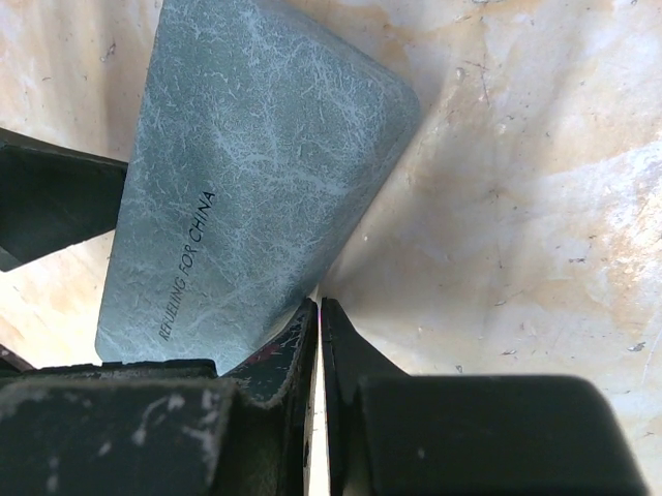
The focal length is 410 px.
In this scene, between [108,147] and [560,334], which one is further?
[108,147]

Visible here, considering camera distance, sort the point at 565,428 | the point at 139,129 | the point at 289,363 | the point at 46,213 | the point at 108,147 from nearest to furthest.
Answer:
the point at 565,428
the point at 289,363
the point at 139,129
the point at 46,213
the point at 108,147

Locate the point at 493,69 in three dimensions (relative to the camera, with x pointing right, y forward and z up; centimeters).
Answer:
(4.1, 10.2, 4.6)

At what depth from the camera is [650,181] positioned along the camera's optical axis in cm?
9.5

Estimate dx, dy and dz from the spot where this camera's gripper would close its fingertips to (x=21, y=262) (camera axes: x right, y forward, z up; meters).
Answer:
(-0.118, 0.008, 0.016)

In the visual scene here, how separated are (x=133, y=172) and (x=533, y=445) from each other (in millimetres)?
126

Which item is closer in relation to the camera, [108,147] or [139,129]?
[139,129]

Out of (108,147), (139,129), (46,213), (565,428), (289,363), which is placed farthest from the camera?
(108,147)

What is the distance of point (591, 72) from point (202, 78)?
0.093 m

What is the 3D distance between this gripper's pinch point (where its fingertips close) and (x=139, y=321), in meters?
0.068

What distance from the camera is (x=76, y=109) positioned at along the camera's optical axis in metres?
0.177

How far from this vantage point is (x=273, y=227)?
106mm

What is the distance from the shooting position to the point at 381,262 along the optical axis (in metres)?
0.136

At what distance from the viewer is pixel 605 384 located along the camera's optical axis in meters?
0.117

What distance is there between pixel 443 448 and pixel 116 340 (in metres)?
0.164

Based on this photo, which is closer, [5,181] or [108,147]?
[5,181]

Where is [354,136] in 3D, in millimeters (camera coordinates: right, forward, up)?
(5, 88, 25)

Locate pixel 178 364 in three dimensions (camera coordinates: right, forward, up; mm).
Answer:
(-40, 105, -29)

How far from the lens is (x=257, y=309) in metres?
0.121

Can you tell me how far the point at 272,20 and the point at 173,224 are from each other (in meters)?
0.066

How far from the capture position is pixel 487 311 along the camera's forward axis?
4.93 inches

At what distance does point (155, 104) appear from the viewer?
110 mm

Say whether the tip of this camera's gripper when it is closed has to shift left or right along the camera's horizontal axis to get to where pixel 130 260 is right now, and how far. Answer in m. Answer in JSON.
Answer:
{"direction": "left", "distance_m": 0.066}

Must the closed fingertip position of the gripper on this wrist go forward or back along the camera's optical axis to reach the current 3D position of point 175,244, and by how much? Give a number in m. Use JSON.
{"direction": "back", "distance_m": 0.022}

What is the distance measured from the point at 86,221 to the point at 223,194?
0.262 ft

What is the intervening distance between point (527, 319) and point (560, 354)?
0.014 m

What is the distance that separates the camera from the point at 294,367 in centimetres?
8.4
